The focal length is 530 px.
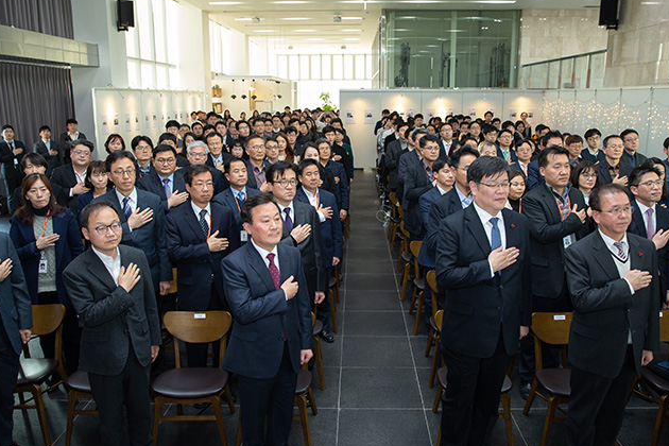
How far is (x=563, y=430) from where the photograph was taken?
3.66 m

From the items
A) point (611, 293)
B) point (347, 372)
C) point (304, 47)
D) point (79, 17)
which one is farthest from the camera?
point (304, 47)

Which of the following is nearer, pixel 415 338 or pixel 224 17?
pixel 415 338

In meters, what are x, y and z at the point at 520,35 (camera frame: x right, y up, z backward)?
(6.63, 6.67, -18.98)

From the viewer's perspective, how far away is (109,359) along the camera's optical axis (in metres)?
2.93

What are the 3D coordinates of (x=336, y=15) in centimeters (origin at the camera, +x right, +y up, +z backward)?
(6, 788, -2032)

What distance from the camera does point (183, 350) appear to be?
5005 millimetres

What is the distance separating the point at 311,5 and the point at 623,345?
1762 cm

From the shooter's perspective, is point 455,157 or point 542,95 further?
point 542,95

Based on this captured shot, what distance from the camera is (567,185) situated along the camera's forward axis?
13.2 ft

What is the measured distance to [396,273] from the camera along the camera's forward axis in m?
7.17

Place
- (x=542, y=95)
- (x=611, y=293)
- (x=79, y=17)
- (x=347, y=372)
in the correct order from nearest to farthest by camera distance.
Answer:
(x=611, y=293), (x=347, y=372), (x=79, y=17), (x=542, y=95)

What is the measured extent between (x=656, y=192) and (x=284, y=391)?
9.78 ft

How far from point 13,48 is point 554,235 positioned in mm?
9182

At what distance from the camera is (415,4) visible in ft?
59.0

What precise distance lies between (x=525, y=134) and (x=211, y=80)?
14102mm

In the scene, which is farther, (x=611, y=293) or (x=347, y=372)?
(x=347, y=372)

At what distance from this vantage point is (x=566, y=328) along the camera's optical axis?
139 inches

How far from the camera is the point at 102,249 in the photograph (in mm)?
2925

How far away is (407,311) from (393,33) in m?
15.0

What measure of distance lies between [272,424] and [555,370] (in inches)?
73.2

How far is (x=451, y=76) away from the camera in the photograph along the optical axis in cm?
1828

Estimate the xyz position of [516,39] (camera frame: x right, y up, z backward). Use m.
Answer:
(6.47, 6.50, -18.95)
